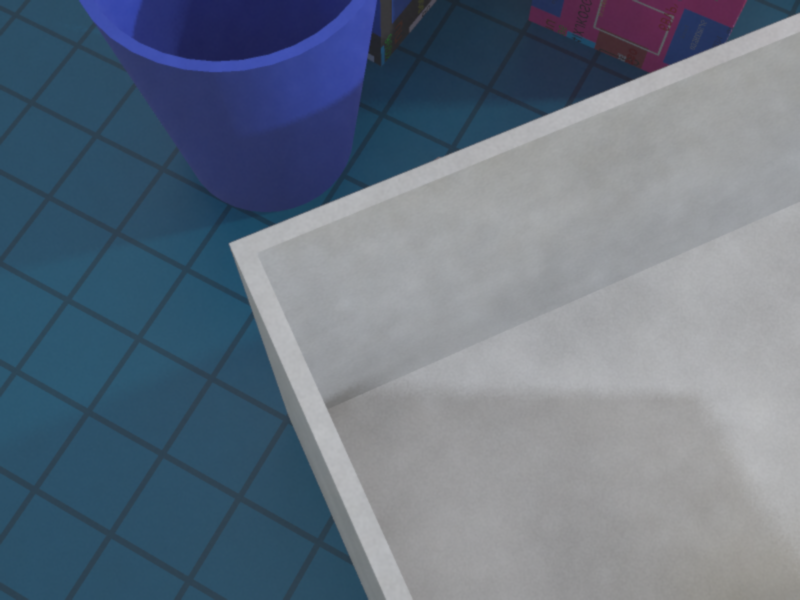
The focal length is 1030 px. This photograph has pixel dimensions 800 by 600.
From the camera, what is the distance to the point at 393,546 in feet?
0.957

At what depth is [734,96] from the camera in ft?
0.765

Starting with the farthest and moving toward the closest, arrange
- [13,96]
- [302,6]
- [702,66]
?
[13,96], [302,6], [702,66]

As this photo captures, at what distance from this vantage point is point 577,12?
0.348 metres

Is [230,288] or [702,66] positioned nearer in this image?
[702,66]

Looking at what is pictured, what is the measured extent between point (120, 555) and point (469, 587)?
3.93 inches

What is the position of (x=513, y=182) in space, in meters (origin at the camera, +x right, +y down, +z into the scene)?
(0.024, -0.025, 0.221)

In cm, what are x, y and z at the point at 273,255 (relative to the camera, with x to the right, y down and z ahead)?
(-2.5, -0.9, 20.2)

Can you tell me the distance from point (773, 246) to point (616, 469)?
0.300ft

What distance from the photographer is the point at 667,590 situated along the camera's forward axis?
287 millimetres

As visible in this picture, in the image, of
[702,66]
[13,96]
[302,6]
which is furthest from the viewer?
[13,96]

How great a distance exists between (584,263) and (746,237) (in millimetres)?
70

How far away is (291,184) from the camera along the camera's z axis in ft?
1.038

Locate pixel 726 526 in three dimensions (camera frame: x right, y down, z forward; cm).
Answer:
(9.4, 6.5, 29.4)

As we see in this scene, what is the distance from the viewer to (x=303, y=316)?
0.236 metres

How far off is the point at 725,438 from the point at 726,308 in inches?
1.65

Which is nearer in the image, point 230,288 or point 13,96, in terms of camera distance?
point 230,288

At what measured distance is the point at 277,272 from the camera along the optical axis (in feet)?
0.686

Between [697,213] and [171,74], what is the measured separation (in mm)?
153

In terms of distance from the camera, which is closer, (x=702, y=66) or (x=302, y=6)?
(x=702, y=66)

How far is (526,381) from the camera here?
31.1 centimetres

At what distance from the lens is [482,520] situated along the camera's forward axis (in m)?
0.295

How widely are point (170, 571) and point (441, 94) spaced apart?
178 mm
